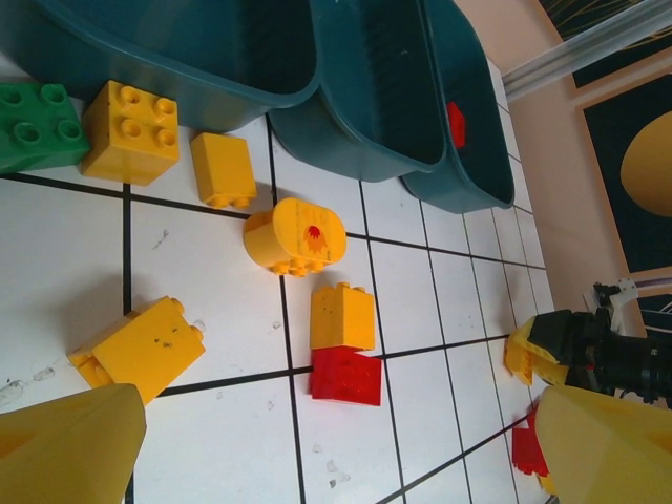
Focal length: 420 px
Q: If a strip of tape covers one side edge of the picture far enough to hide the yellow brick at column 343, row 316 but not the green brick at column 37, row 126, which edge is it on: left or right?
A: right
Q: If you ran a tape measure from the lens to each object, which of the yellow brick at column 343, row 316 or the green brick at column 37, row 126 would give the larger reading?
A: the yellow brick
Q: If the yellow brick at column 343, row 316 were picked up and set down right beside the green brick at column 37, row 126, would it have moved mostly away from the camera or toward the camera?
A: toward the camera
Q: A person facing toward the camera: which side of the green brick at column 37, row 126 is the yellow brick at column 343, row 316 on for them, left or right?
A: left
